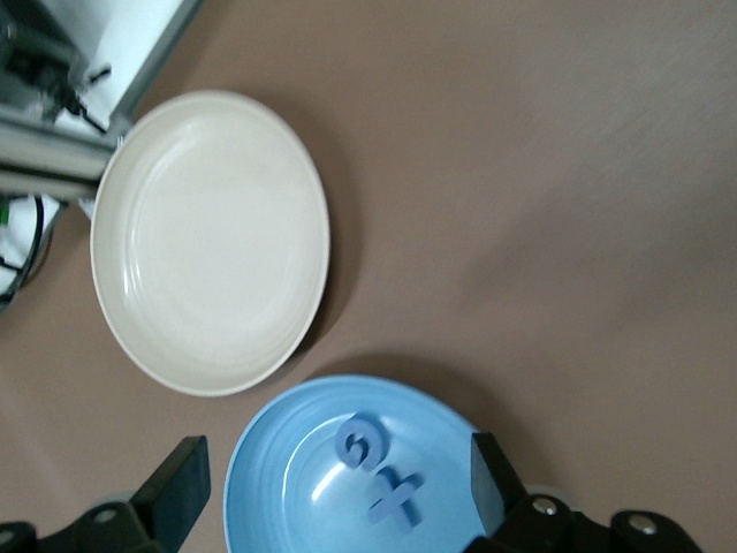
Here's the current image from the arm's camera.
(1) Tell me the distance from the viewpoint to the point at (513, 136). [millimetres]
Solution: Depth: 246 millimeters.
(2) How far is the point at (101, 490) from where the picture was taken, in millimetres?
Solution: The point at (101, 490) sits about 375 millimeters away.
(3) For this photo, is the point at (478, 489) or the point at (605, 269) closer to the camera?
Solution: That would be the point at (478, 489).
